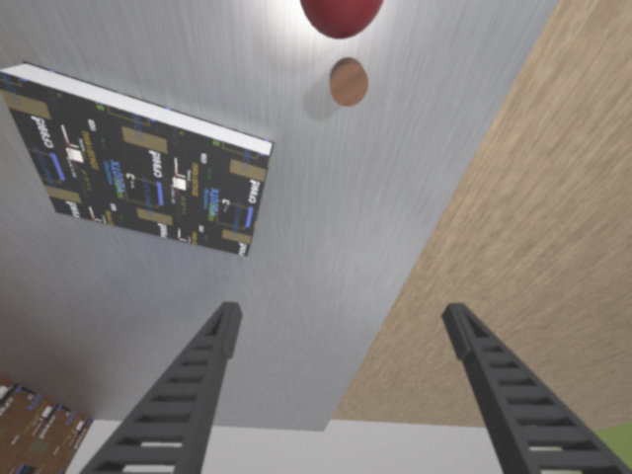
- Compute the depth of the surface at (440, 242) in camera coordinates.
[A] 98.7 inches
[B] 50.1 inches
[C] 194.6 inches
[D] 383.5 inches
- [B] 50.1 inches
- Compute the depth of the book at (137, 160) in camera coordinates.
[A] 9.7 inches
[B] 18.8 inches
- [A] 9.7 inches
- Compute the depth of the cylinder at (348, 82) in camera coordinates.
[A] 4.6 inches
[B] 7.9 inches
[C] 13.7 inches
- [B] 7.9 inches
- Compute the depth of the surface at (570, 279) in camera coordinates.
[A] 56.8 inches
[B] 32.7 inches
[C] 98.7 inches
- [A] 56.8 inches
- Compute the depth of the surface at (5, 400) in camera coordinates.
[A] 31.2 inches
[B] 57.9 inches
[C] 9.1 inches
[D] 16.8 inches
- [A] 31.2 inches
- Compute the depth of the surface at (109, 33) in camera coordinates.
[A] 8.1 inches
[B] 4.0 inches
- [A] 8.1 inches
